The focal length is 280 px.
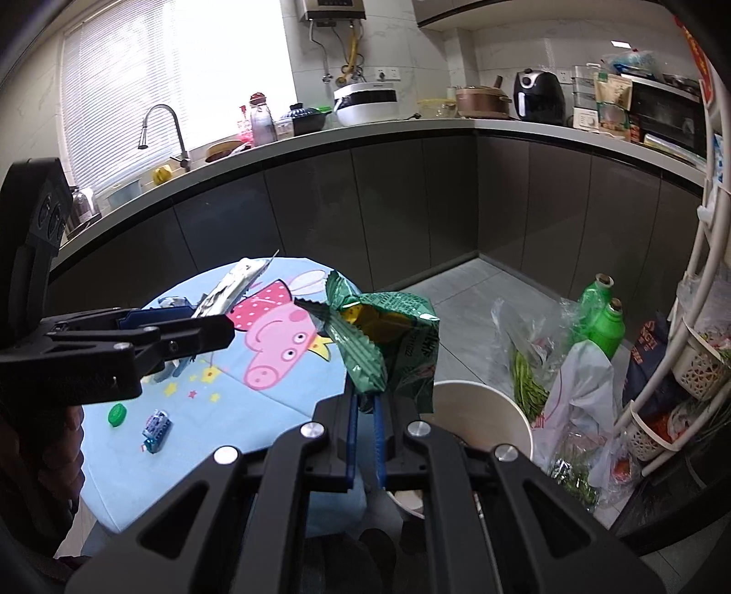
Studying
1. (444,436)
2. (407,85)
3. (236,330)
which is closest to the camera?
(444,436)

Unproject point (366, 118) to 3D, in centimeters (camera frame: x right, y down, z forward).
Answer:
(-0.1, -82.1, 105.1)

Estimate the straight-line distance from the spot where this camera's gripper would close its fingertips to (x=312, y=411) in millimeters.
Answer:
143

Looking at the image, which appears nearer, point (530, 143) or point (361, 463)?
point (361, 463)

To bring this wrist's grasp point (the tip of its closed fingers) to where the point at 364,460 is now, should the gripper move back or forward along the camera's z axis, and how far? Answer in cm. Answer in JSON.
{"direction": "forward", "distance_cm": 12.5}

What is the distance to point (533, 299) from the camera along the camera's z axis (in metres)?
1.17

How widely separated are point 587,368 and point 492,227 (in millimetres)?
957

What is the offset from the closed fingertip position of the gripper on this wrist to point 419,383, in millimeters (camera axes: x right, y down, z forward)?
(24, 2, 1)

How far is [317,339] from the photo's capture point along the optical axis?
0.33 m

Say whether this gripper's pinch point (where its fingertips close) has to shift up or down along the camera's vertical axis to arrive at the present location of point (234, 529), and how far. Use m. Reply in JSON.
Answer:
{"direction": "down", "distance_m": 0.020}

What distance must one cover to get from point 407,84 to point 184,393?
6.268ft

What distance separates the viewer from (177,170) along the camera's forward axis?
1038mm

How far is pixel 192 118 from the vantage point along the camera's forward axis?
96.3cm

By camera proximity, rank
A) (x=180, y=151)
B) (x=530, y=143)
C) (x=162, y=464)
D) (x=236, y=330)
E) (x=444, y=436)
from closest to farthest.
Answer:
1. (x=444, y=436)
2. (x=162, y=464)
3. (x=236, y=330)
4. (x=530, y=143)
5. (x=180, y=151)

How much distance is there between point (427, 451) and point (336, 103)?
1.46m

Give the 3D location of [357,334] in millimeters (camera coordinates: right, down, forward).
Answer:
(-3, 12, 110)

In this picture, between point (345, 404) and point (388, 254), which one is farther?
point (388, 254)

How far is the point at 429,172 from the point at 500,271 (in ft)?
2.15

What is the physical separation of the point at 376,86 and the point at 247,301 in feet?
3.67

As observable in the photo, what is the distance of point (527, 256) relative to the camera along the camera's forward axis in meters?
1.20

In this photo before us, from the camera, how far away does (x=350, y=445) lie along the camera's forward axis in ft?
0.25

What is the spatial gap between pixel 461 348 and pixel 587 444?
1.966 ft

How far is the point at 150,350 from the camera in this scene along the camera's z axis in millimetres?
87

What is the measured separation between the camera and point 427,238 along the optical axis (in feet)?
4.29

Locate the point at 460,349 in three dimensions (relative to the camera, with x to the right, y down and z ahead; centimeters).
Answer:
(36.0, 17.3, 102.3)

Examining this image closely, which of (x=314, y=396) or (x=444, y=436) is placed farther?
(x=314, y=396)

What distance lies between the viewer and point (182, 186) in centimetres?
72.1
